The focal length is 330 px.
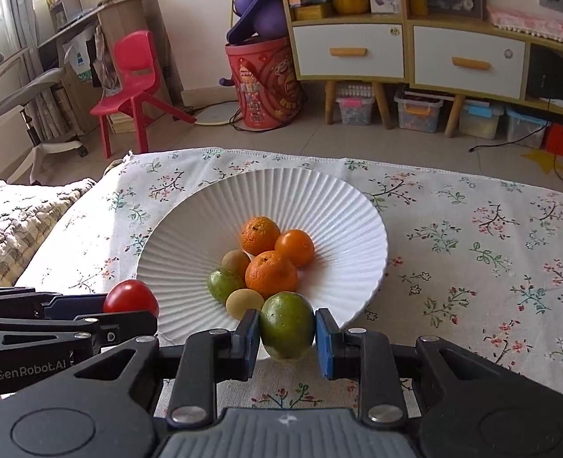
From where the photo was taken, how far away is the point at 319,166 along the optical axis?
0.41 meters

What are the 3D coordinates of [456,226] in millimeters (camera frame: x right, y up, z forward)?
(178, 4, 307)

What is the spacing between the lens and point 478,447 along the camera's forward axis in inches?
1.57

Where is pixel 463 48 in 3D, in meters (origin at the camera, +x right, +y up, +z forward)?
(0.544, 0.550, 0.786)

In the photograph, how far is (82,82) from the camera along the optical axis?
164.6 centimetres

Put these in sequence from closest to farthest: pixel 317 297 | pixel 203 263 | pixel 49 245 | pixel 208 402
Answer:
pixel 208 402, pixel 317 297, pixel 203 263, pixel 49 245

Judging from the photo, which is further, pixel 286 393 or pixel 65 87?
pixel 65 87

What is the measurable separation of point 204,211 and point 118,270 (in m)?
0.12

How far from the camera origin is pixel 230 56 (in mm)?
1140

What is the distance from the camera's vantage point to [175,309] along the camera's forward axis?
248 millimetres

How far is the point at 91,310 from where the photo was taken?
0.614ft

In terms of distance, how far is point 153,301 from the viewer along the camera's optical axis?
196 millimetres

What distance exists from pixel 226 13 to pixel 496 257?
4.869ft

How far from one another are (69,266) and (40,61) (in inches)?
77.98

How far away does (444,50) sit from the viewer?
0.82 metres

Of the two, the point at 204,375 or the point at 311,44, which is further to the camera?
the point at 311,44

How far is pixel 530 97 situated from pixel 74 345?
1.21 m

